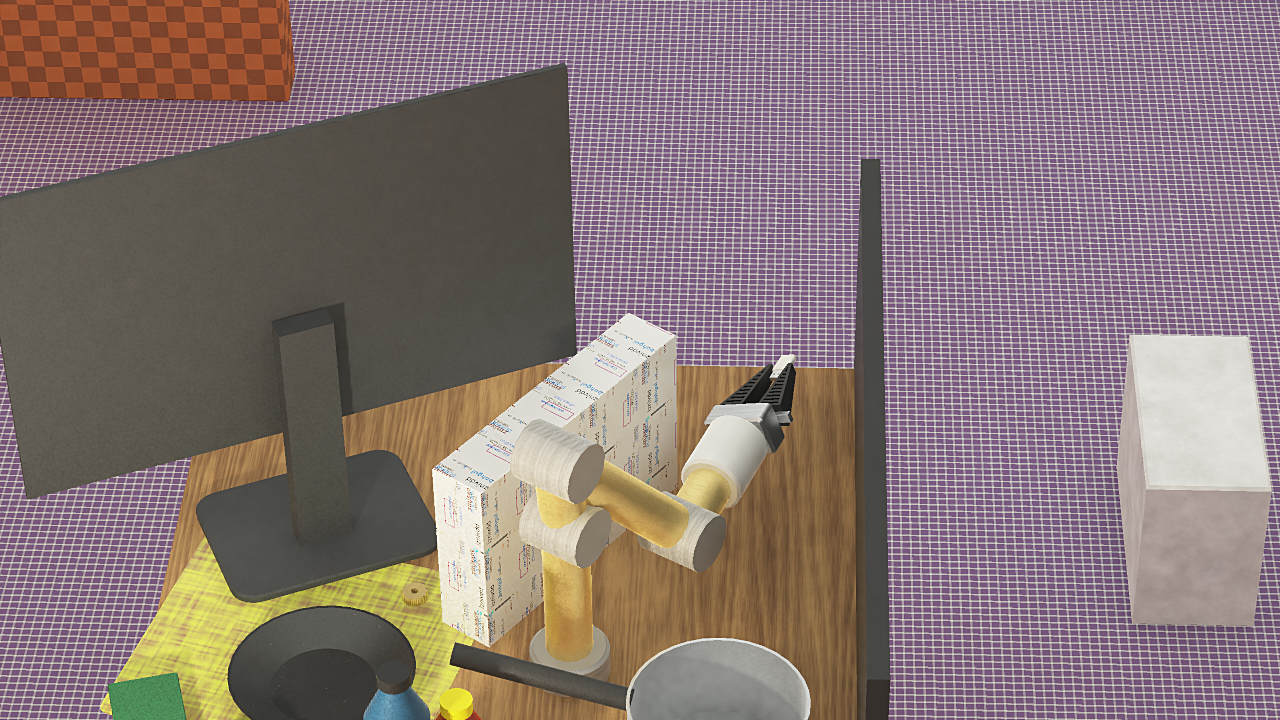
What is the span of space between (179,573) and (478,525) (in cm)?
36.6

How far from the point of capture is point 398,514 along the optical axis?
11.387 ft

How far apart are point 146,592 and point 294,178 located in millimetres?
1551

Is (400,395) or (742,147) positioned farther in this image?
(742,147)

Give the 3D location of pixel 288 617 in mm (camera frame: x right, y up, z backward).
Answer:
(-344, -252, -3336)

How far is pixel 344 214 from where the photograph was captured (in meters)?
3.242

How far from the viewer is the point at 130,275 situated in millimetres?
3188

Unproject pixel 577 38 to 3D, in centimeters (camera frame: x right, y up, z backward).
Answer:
(-10.4, 53.4, -566.1)

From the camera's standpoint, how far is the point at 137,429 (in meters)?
3.300

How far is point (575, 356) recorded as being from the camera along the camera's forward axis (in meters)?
3.362

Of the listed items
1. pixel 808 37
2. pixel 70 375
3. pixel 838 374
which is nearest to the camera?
pixel 70 375

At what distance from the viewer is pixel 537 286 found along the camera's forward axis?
3.387m

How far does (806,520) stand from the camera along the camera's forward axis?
11.387 feet

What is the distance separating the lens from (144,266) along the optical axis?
318.8 centimetres

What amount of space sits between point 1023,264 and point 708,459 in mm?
1931

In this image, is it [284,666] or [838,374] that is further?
[838,374]

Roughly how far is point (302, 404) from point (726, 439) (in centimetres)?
41.6
